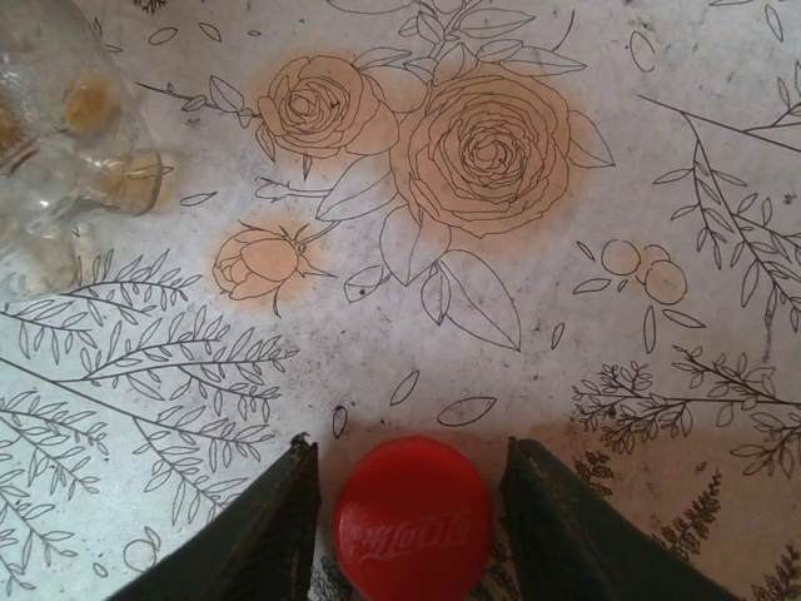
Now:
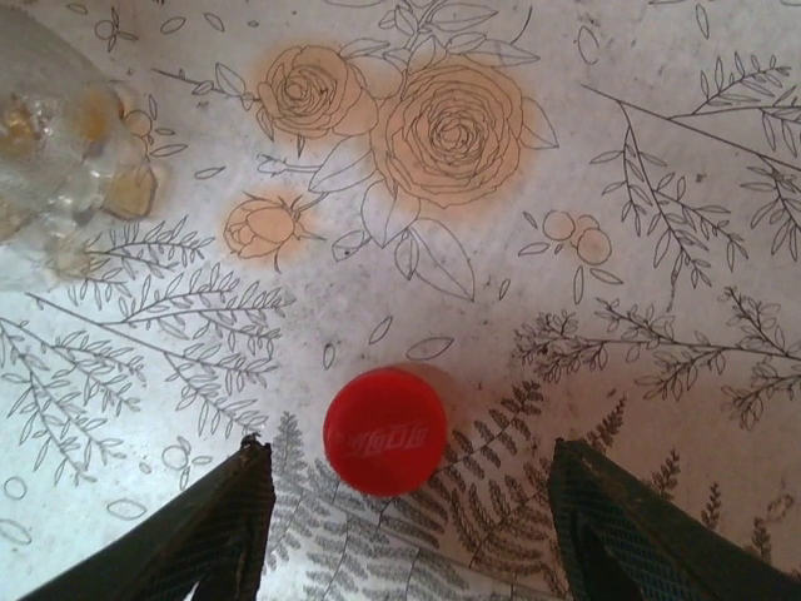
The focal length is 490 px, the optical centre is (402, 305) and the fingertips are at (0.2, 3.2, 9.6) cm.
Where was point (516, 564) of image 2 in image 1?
out of view
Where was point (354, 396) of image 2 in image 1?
[373, 473]
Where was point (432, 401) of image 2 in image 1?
[472, 479]
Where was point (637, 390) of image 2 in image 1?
[734, 463]
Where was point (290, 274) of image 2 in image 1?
[293, 319]
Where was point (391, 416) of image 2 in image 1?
[421, 501]
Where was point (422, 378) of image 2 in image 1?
[458, 450]
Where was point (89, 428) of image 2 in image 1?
[31, 517]
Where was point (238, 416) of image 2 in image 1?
[223, 499]
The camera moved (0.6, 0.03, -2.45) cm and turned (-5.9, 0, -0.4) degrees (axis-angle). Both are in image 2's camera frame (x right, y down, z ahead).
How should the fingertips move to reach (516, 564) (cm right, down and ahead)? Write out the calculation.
Match in image 1: out of view, so can't triangulate
Depth ≈ 12.1 cm
Right of the camera = (x − centre x) × depth ÷ focal length = (516 − 402) × 12.1 ÷ 490 = 2.8 cm
Down from the camera = (y − centre y) × depth ÷ focal length = (564 − 305) × 12.1 ÷ 490 = 6.4 cm
From the fingertips = (right, down, depth) − fingertips = (2.8, 6.4, 12.1) − (0.2, 3.2, 9.6) = (2.6, 3.2, 2.5) cm
Would the fingertips close on that exact spot? no
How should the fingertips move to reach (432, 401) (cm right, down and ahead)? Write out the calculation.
Match in image 1: (472, 479)
Lens distortion: small
With the camera's turn undone = (472, 479) rotated by (5.9, 0, 0.4) degrees = (469, 424)
Disparity in x = 469 − 432 = 37 px
Pixels from centre = 469 − 402 = 67 px
Depth = (focal length × move right − pixels from centre × move ahead) ÷ disparity = (490 × 0.6 − 67 × (-2.45)) ÷ 37 = (294 − (-164.15)) ÷ 37 = 458.15 ÷ 37 = 12.4 cm
Right of the camera = (x − centre x) × depth ÷ focal length = (432 − 402) × 12.4 ÷ 490 = 0.8 cm
Down from the camera = (y − centre y) × depth ÷ focal length = (401 − 305) × 12.4 ÷ 490 = 2.4 cm
From the fingertips = (right, down, depth) − fingertips = (0.8, 2.4, 12.4) − (0.2, 3.2, 9.6) = (0.6, -0.8, 2.8) cm
Would the fingertips close on that exact spot? no
